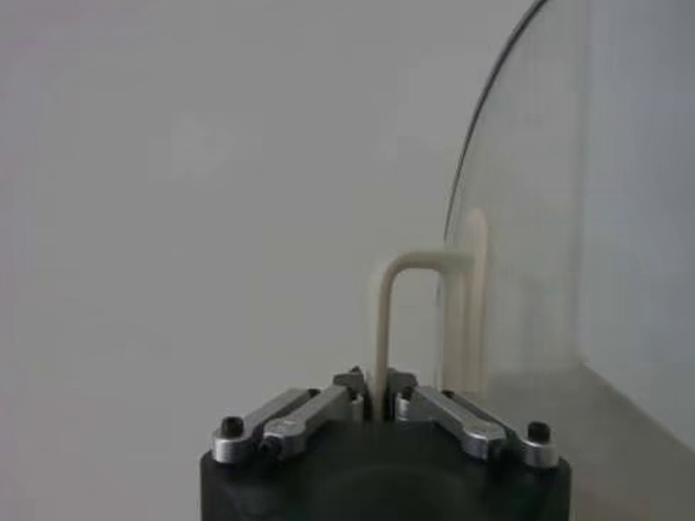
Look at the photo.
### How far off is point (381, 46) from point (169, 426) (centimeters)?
58.2 centimeters

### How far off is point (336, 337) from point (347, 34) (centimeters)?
37.7 centimeters

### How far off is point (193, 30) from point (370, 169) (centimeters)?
27.7 centimeters

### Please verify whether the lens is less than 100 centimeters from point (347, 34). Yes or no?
Yes

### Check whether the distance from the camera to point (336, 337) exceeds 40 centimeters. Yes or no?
Yes

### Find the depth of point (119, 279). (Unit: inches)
25.1 inches

